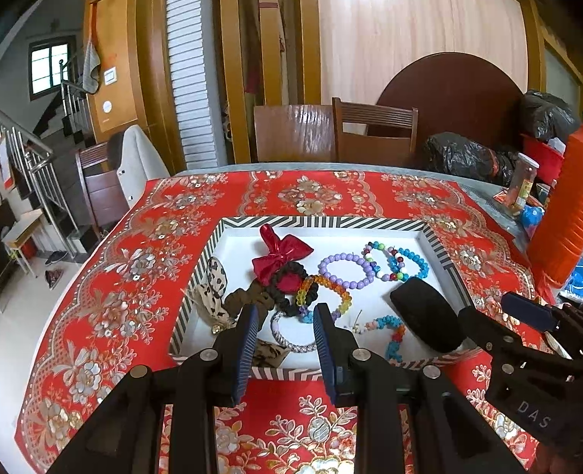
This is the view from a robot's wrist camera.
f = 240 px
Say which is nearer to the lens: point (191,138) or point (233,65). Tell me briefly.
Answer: Should be point (233,65).
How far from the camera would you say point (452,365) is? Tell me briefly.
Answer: About 7.4 inches from the camera.
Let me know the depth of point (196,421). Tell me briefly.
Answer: The camera is 1.7 inches from point (196,421).
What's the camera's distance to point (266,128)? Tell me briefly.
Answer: Somewhere near 38.7 inches.
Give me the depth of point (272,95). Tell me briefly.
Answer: Looks like 36.8 inches.
